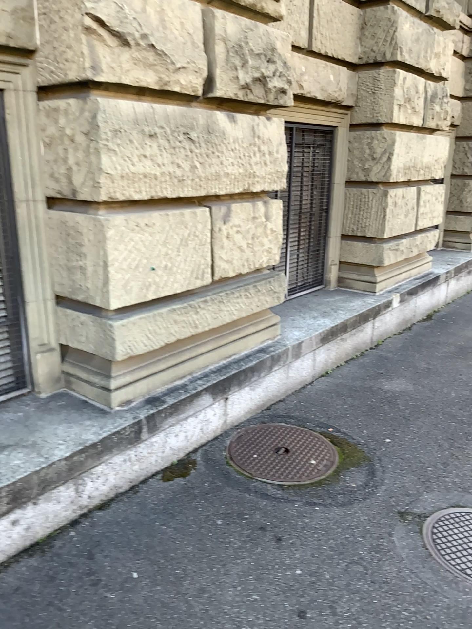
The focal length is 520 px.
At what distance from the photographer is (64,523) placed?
2342 mm

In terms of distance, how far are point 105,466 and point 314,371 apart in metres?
2.00

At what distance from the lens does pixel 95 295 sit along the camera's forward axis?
251 centimetres

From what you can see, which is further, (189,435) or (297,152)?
(297,152)

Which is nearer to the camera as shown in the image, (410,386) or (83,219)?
(83,219)

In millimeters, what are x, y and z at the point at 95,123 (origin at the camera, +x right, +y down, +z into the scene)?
(-614, -815, 2309)

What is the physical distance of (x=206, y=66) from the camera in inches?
110

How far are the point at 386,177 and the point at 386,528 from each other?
3.50 m

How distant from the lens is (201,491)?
2.62 metres

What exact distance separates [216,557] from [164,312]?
1.25 m

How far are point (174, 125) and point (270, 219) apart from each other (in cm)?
114

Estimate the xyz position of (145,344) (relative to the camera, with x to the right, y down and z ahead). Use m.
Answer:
(-0.48, 0.19, 2.79)

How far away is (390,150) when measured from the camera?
4.93 metres

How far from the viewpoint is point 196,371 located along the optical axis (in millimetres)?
3166

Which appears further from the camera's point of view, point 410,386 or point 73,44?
point 410,386

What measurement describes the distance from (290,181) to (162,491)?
317 cm

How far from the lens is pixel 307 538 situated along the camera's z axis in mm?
2326

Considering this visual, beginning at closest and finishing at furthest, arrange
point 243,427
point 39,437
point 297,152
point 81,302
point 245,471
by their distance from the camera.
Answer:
point 39,437
point 81,302
point 245,471
point 243,427
point 297,152

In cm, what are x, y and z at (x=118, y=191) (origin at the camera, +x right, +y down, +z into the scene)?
(-55, -54, 246)

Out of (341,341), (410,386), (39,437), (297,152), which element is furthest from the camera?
(297,152)

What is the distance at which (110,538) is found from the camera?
2260 mm

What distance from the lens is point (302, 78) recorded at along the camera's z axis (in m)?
4.18

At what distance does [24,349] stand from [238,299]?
130 cm
